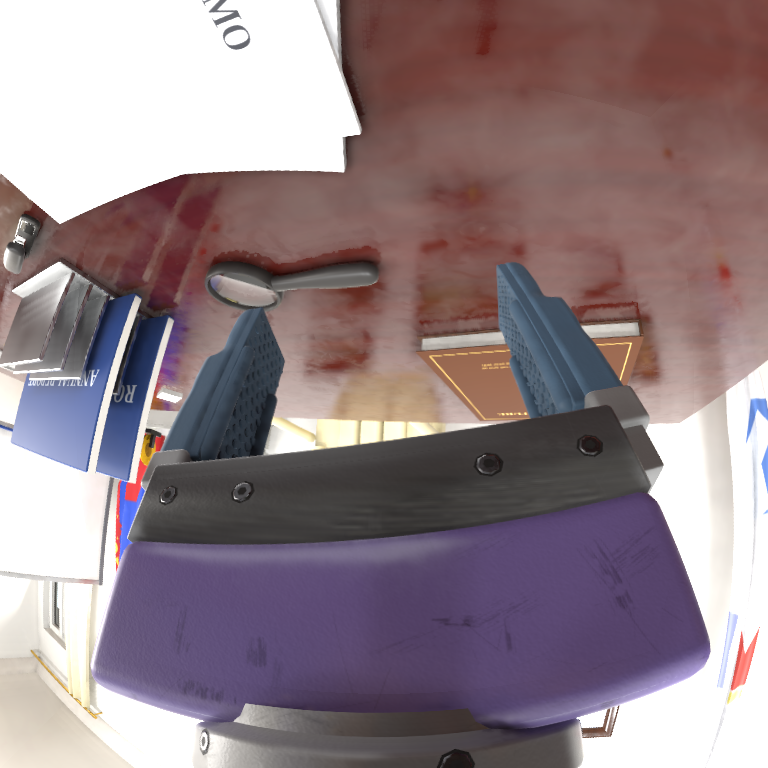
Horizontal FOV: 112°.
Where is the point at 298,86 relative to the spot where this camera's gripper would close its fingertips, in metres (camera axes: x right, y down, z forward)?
(-0.043, -0.125, 0.008)

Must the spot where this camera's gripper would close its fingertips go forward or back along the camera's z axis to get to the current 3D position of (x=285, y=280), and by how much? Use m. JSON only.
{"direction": "forward", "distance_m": 0.202}

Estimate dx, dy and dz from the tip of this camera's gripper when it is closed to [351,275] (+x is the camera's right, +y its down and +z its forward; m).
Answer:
(-0.027, -0.066, 0.177)

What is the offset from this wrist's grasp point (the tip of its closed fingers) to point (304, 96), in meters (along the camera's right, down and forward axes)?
(-0.041, -0.123, 0.014)

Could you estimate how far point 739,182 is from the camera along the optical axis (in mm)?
162

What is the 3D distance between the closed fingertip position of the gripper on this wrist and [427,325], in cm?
29.4

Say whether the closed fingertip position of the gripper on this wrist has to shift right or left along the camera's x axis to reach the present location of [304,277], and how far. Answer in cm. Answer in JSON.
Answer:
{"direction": "left", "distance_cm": 7.2}

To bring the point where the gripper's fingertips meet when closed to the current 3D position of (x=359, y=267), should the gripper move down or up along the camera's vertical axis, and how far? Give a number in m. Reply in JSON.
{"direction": "up", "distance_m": 0.072}

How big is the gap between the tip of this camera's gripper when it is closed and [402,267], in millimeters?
200

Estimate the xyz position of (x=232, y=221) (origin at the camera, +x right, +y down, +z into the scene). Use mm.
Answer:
(-124, -133, 288)

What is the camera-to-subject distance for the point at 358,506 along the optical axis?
0.197ft

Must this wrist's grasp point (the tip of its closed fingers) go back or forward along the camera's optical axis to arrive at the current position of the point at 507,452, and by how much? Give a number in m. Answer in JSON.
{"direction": "back", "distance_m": 0.089}

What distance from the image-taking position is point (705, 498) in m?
1.418

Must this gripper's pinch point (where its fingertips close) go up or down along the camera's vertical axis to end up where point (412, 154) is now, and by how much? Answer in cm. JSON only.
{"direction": "up", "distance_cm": 11.4}

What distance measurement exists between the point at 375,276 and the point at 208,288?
0.180m

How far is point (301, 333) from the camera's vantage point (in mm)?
494

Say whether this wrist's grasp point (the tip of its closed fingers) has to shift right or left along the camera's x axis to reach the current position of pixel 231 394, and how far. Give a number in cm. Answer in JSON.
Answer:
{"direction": "left", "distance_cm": 4.4}

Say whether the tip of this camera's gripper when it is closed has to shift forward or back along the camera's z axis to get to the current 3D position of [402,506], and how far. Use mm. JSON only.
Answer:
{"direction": "back", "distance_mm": 93}
